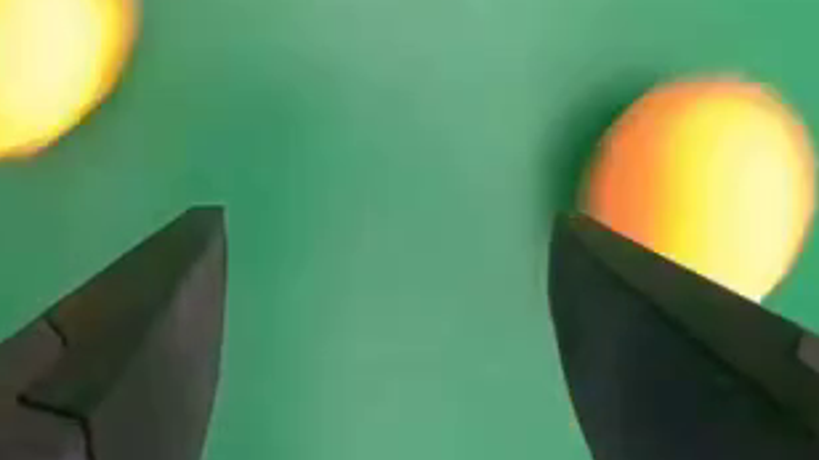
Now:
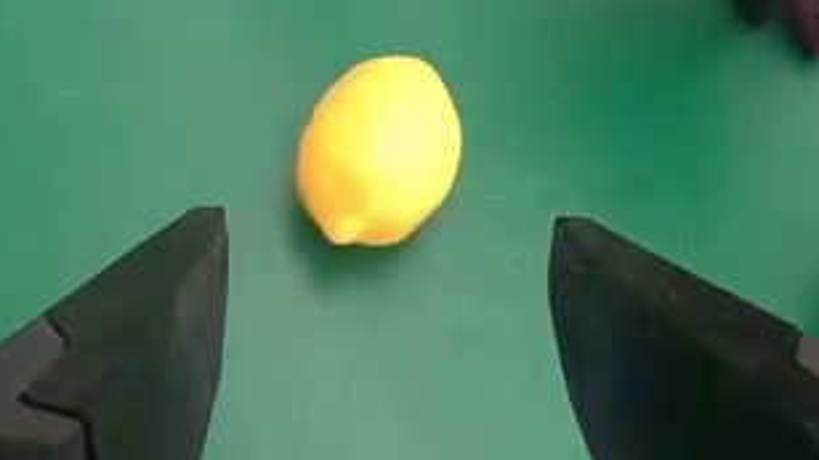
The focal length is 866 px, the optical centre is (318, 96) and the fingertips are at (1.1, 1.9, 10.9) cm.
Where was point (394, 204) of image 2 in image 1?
[39, 118]
